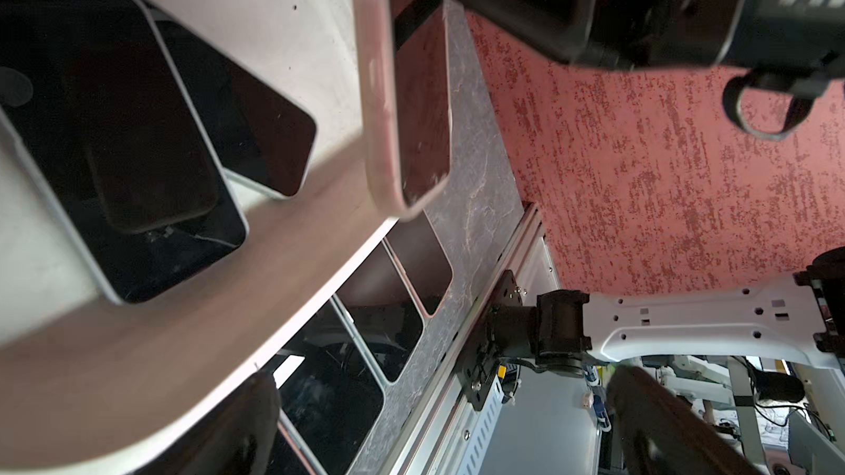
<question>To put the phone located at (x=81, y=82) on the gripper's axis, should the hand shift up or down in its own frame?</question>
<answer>up</answer>
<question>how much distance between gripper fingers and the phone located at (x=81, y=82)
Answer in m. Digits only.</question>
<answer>0.215</answer>
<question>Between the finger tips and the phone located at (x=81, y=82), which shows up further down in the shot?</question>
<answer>the finger tips</answer>
